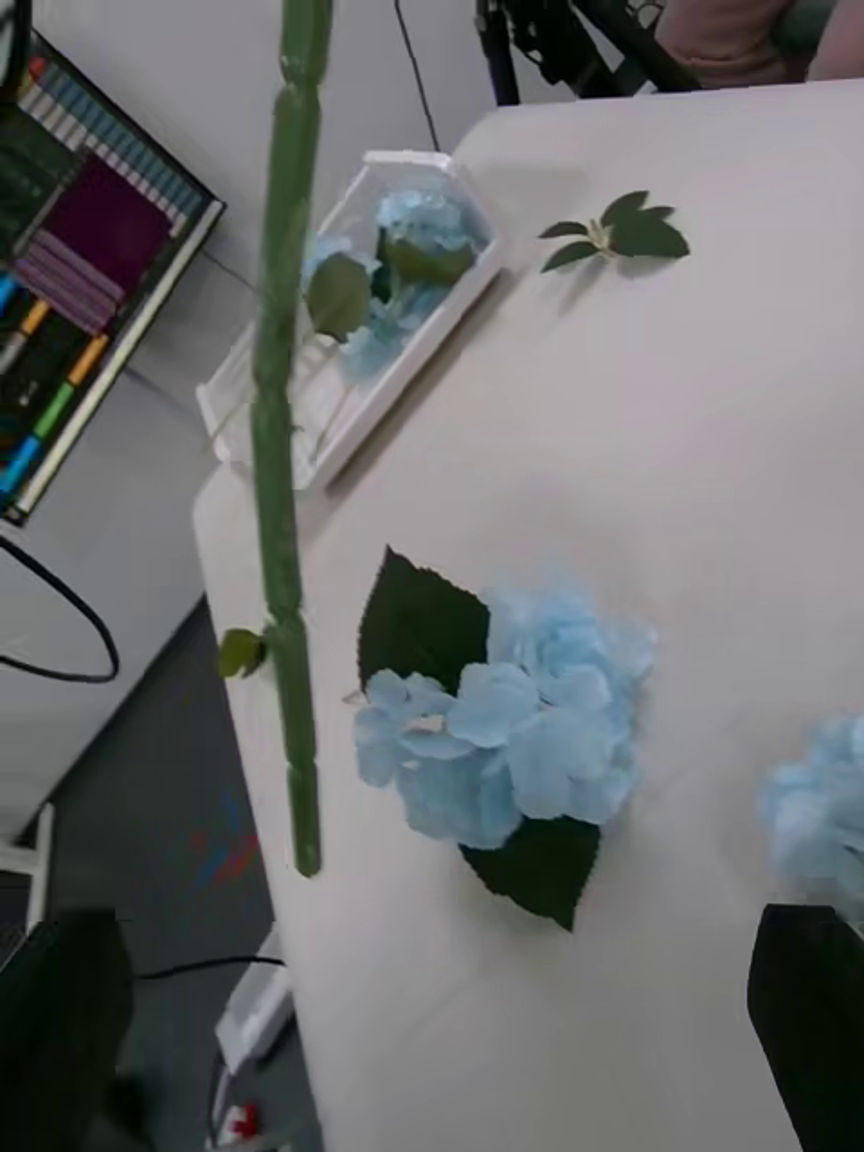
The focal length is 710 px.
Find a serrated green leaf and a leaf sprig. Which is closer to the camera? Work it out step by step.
Serrated green leaf: pixel (405, 618), depth ~ 37.7 cm
Leaf sprig: pixel (625, 225), depth ~ 60.2 cm
Depths: 37.7 < 60.2
Closer: serrated green leaf
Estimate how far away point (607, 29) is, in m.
1.017
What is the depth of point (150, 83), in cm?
192.7
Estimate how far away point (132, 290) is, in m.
1.939
